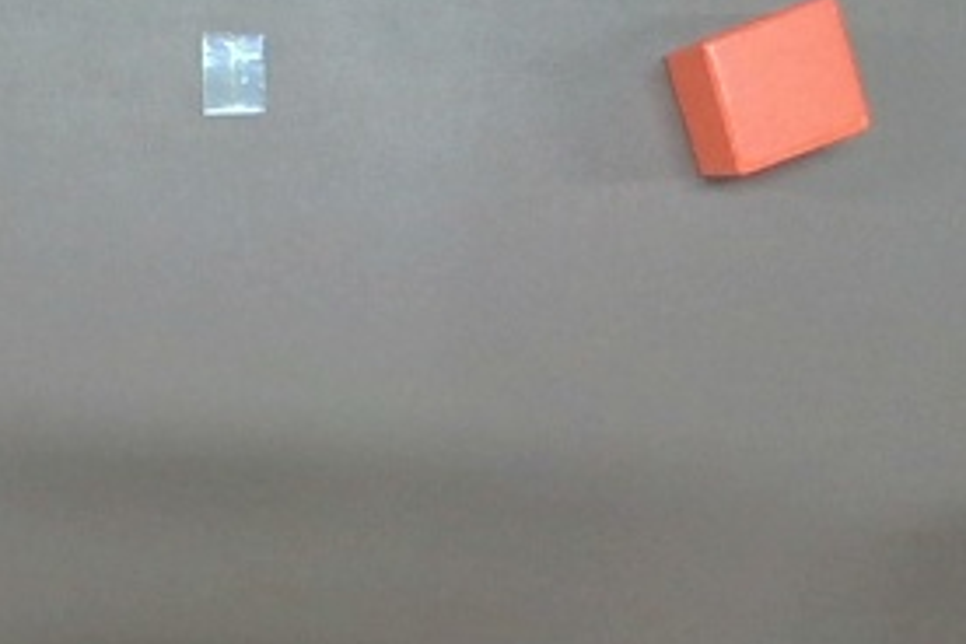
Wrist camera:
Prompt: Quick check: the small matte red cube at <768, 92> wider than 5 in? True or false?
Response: False.

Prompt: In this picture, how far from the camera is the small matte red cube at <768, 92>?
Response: 18.7 in.

